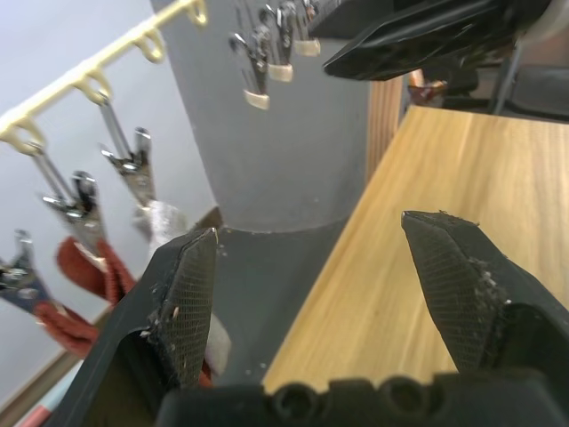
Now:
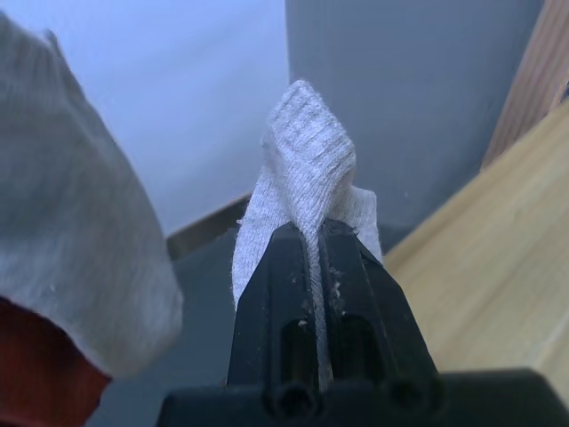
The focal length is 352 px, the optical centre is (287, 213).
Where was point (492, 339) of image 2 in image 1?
[395, 296]
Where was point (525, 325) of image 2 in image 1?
[410, 281]
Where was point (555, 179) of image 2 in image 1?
[405, 184]
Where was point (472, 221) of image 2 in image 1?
[366, 227]
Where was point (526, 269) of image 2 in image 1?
[403, 248]
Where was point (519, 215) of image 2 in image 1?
[391, 215]
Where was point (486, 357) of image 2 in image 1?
[394, 307]
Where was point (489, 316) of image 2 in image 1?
[390, 283]
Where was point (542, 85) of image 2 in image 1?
[383, 119]
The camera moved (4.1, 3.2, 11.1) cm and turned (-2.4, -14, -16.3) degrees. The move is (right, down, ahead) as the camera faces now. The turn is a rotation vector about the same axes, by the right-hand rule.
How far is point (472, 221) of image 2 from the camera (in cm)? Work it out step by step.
Match in image 1: (366, 227)
Lens distortion: small
Without the rotation = (366, 227) rotated by (2.4, 14, 16.3) degrees = (456, 249)
Parallax in y = 249 - 221 = 28 px
Pixels from centre = 249 - 213 = 36 px
Depth = (focal length · move down - pixels from centre · move ahead) / parallax = (352 · 3.2 - 36 · 11.1) / 28 = (1126.4 - 399.6) / 28 = 726.8 / 28 = 26.0 cm
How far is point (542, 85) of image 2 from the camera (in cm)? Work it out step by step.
Match in image 1: (383, 119)
Lens distortion: small
Without the rotation = (383, 119) rotated by (2.4, 14, 16.3) degrees = (514, 139)
Parallax in y = 139 - 85 = 54 px
Pixels from centre = 139 - 213 = -74 px
Depth = (focal length · move down - pixels from centre · move ahead) / parallax = (352 · 3.2 - (-74) · 11.1) / 54 = (1126.4 - (-821.4)) / 54 = 1947.8 / 54 = 36.1 cm
